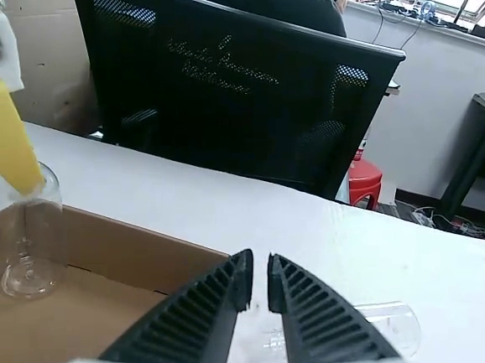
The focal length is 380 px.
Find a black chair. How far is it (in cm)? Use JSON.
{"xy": [235, 108], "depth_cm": 57.0}
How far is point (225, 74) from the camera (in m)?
0.542
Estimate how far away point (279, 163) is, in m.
0.612
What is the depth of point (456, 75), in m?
1.624
